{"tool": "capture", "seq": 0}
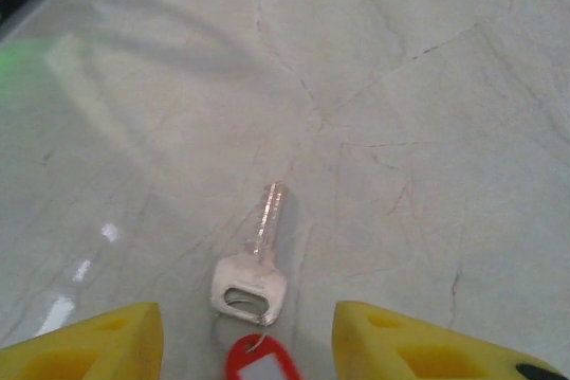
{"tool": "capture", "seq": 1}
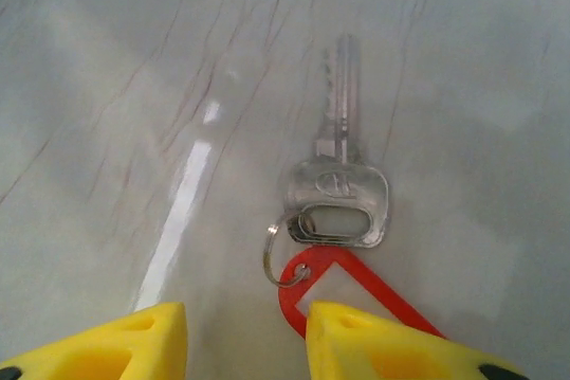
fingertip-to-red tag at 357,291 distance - 2.6 centimeters.
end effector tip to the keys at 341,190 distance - 3.8 centimeters.
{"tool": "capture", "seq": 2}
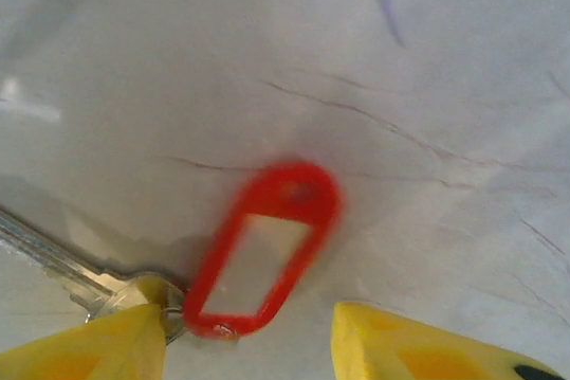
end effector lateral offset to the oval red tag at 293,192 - Right 0.9 centimeters.
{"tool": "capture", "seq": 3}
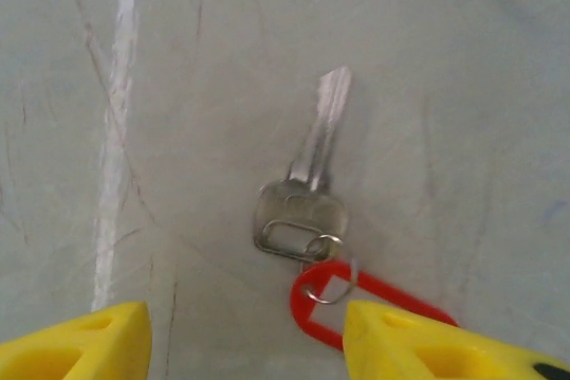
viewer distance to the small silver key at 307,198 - 11.3 centimeters.
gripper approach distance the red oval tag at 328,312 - 1.7 centimeters.
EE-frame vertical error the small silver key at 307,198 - Up 1.5 centimeters.
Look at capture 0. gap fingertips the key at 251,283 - 4.5 centimeters.
